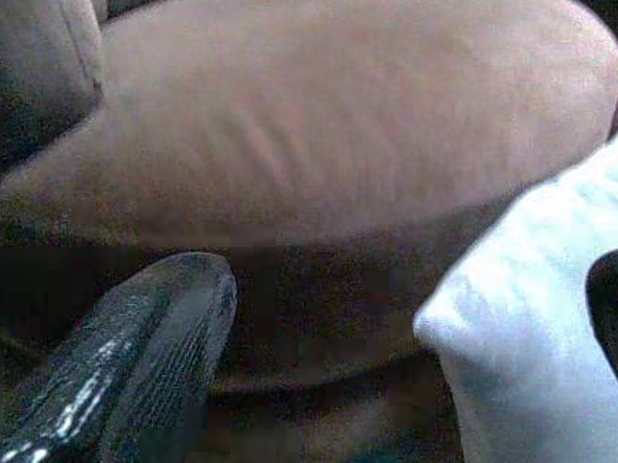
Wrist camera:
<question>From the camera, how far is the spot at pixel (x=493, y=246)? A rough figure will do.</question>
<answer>around 39 centimeters</answer>
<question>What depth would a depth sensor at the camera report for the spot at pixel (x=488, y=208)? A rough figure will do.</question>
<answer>around 42 centimeters</answer>
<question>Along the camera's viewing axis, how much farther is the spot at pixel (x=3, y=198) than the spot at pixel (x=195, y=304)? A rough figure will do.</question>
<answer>around 33 centimeters</answer>
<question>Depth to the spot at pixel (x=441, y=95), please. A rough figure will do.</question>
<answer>around 44 centimeters</answer>
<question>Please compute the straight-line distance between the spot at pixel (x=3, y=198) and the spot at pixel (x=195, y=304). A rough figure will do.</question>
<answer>around 38 centimeters</answer>
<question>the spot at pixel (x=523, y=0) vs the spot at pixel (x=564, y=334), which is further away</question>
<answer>the spot at pixel (x=523, y=0)</answer>
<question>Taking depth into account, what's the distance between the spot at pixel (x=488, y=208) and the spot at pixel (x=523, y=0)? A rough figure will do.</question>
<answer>around 34 centimeters</answer>
